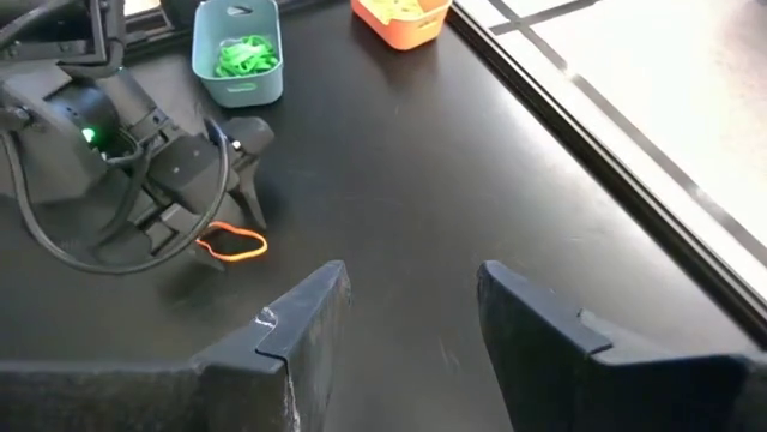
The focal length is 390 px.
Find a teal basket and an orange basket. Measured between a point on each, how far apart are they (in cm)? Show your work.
Teal basket: at (230, 19), depth ≈ 54.0 cm
Orange basket: at (405, 34), depth ≈ 55.0 cm
Offset across the image ≈ 24.4 cm
Depth offset = 55.0 - 54.0 = 1.0 cm
Distance = √(offset across the image² + depth offset²) = √(24.4² + 1.0²) = 24.4 cm
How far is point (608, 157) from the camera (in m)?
0.48
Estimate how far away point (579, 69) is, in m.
1.83
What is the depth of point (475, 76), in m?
0.56
